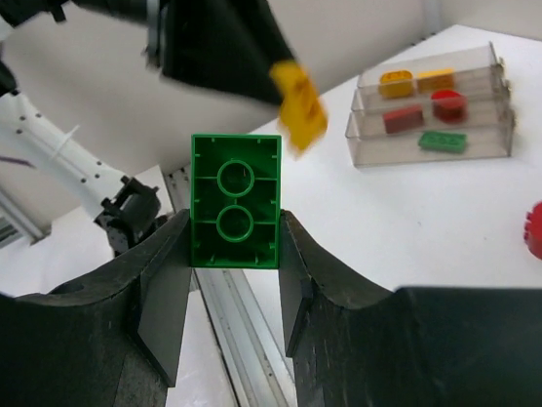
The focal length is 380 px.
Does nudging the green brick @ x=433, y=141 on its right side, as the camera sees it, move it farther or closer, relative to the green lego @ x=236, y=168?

Closer.

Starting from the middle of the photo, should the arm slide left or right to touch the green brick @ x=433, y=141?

Right.

